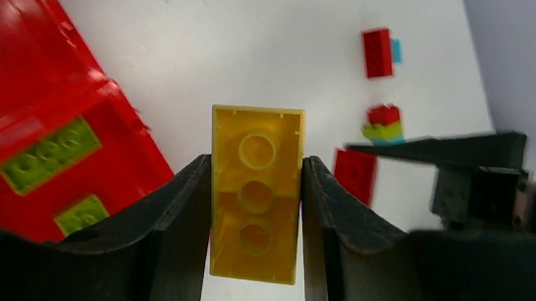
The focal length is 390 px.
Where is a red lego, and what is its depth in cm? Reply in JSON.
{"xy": [377, 45], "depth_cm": 48.9}
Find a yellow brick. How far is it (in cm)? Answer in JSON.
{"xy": [257, 141], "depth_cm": 13.1}
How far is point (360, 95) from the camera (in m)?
0.507
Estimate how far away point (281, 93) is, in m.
0.427
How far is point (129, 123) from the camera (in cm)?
25.4
